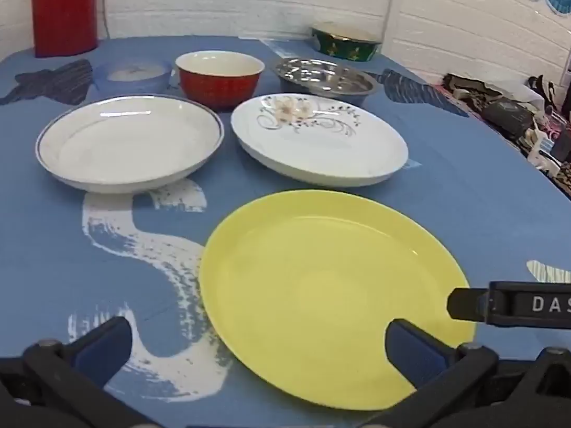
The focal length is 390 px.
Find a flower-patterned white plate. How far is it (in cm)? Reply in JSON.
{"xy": [319, 138], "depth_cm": 42.3}
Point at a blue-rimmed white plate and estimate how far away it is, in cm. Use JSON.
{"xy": [130, 143], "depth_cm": 36.2}
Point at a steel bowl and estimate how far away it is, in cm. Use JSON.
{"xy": [324, 78], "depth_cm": 52.4}
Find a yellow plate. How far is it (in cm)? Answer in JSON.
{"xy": [324, 292], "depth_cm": 25.5}
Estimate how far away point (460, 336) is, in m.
0.230
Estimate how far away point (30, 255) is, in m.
0.246
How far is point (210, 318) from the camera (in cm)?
20.9
